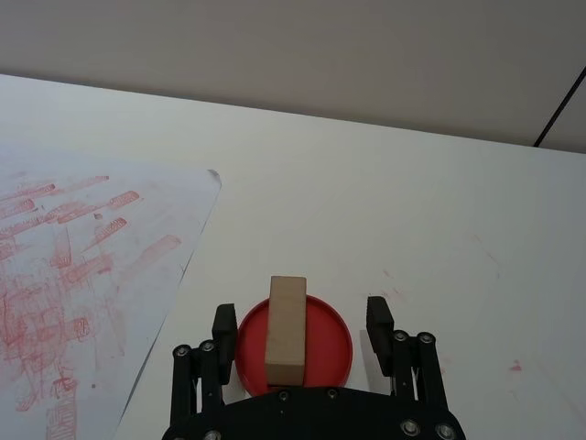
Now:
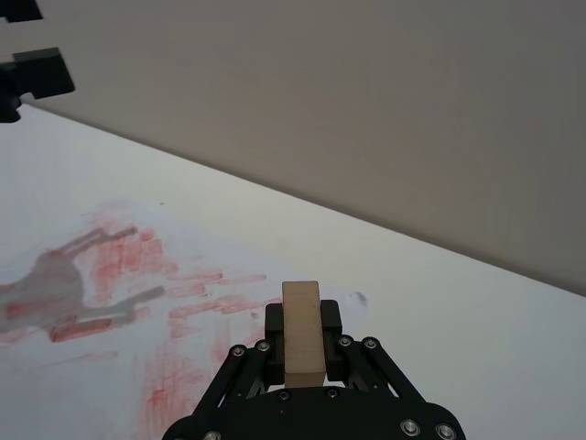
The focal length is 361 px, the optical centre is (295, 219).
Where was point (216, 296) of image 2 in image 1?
[49, 207]
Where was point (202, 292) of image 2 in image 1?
[31, 208]
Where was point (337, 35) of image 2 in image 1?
out of view
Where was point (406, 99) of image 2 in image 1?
out of view
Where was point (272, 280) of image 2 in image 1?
[115, 179]
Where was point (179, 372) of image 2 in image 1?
[12, 293]
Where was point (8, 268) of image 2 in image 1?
out of view
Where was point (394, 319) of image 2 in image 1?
[251, 189]
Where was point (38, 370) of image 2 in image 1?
out of view
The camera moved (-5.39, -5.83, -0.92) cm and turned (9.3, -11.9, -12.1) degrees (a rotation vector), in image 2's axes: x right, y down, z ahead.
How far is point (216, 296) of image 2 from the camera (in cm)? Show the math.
In image 1: (49, 207)
Lens distortion: small
Corrected for the turn = (49, 207) rotated by (-9.3, 11.9, 12.1) degrees = (148, 225)
Shift in y = 225 - 296 = -71 px
Pixels from centre = 225 - 219 = 6 px
Depth = (focal length × move down - pixels from centre × move ahead) / shift = (361 × (-5.83) - 6 × (-0.92)) / (-71) = (-2104.63 - (-5.52)) / (-71) = -2099.11 / (-71) = 29.6 cm
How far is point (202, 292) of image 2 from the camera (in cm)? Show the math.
In image 1: (31, 208)
Lens distortion: small
Corrected for the turn = (31, 208) rotated by (-9.3, 11.9, 12.1) degrees = (134, 223)
Shift in y = 223 - 292 = -69 px
Pixels from centre = 223 - 219 = 4 px
Depth = (focal length × move down - pixels from centre × move ahead) / shift = (361 × (-5.83) - 4 × (-0.92)) / (-69) = (-2104.63 - (-3.68)) / (-69) = -2100.95 / (-69) = 30.4 cm
